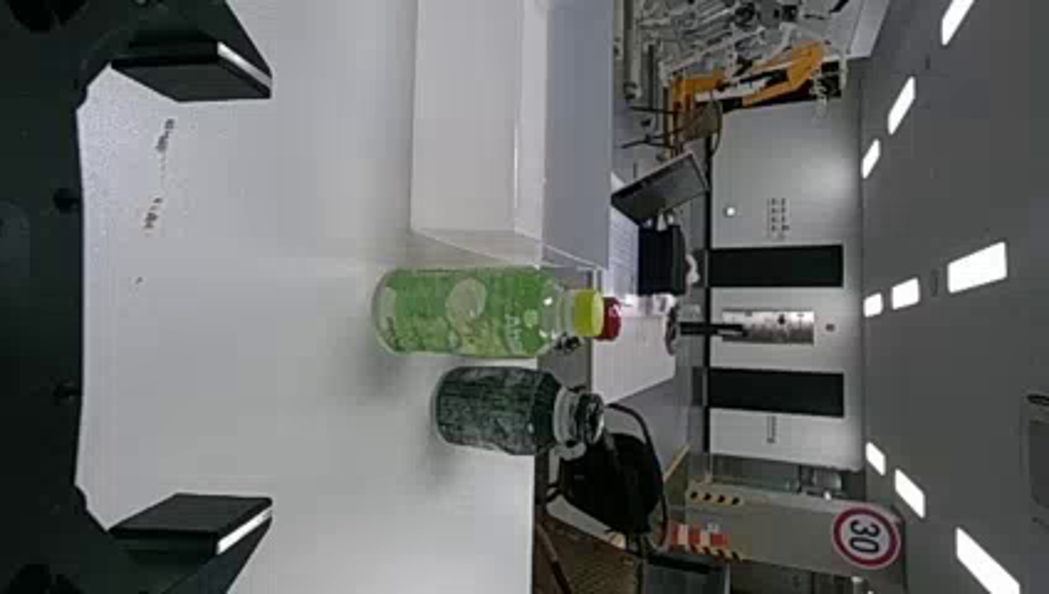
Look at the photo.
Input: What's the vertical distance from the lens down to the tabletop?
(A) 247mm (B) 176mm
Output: (A) 247mm
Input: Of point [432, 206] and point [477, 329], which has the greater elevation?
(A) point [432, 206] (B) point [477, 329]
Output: (B) point [477, 329]
